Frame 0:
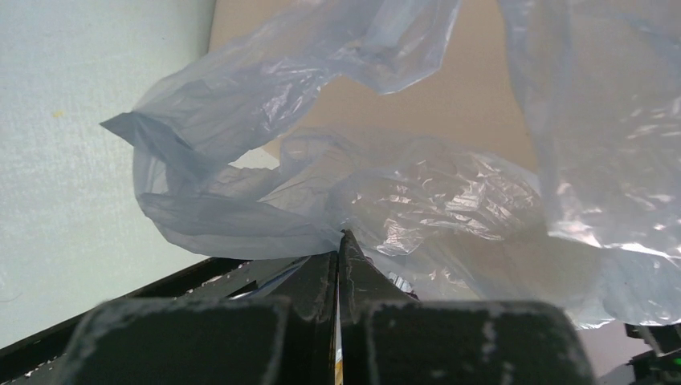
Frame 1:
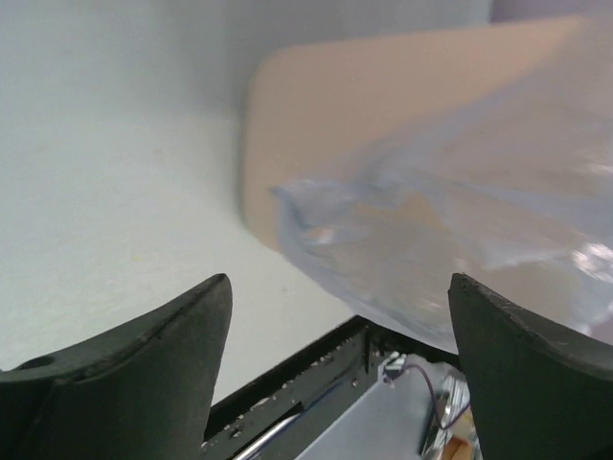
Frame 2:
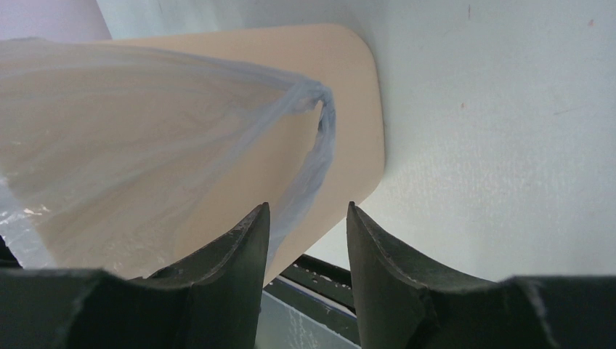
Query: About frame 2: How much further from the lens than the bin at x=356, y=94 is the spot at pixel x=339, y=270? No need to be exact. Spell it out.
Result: twenty-one centimetres
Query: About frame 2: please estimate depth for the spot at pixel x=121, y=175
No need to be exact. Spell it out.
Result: thirteen centimetres
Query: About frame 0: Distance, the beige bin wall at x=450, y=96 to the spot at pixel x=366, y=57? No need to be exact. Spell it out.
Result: five centimetres
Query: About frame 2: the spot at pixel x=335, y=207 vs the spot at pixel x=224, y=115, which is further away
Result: the spot at pixel x=335, y=207
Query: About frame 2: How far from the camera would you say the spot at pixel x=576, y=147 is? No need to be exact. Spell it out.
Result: twenty-one centimetres
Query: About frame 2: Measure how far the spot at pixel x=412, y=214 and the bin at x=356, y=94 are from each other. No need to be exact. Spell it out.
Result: fourteen centimetres
